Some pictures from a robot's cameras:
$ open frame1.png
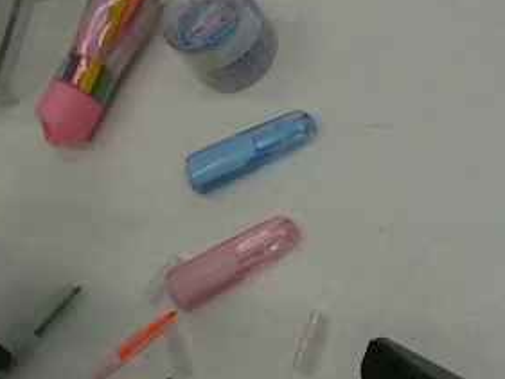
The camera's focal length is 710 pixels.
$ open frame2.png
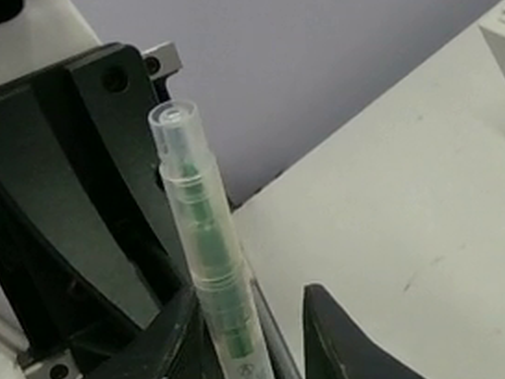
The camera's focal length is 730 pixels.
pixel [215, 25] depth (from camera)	779 millimeters
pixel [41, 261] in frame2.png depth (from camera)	203 millimeters
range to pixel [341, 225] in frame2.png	704 millimeters
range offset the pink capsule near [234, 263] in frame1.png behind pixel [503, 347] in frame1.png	60 millimeters
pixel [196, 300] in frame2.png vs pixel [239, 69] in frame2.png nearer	Pixel [196, 300] in frame2.png
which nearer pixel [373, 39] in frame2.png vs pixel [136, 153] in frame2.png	Pixel [136, 153] in frame2.png
